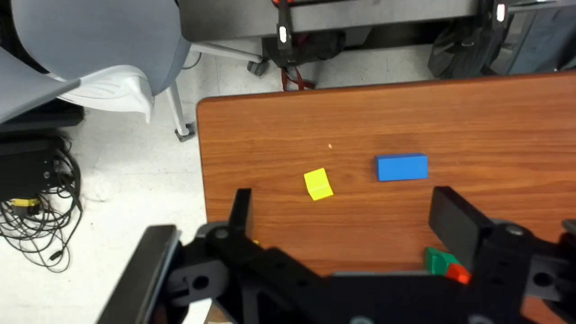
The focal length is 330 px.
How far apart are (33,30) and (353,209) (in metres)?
0.889

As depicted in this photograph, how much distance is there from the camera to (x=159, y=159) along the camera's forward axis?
1.337 m

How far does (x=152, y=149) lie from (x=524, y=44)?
128.0 centimetres

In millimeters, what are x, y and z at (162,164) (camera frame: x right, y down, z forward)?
(-512, 6, 1339)

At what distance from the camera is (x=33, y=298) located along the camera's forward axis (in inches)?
60.66

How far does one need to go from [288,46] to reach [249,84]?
823 millimetres

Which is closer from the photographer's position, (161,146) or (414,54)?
(414,54)

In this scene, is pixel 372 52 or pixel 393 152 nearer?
pixel 393 152

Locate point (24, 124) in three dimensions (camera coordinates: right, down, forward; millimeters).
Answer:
(-901, -130, 1131)

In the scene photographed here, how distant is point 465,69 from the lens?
894 mm

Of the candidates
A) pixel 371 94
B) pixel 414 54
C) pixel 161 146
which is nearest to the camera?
pixel 371 94

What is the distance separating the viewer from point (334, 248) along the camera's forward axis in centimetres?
48.7

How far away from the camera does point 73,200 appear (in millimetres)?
1408

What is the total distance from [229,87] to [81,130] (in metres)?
0.659

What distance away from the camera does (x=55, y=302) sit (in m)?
1.527

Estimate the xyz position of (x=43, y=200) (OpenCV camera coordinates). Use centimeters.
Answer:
(-105.8, 16.1, 143.0)

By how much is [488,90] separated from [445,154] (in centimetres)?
9.6

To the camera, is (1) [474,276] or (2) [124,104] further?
(2) [124,104]

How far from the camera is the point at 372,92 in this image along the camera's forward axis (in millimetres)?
446

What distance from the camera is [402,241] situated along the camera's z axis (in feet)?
1.546

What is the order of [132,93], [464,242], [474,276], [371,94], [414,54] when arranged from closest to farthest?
1. [474,276]
2. [464,242]
3. [371,94]
4. [132,93]
5. [414,54]

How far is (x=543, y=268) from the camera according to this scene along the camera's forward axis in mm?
106

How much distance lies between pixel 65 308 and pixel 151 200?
71.1 cm
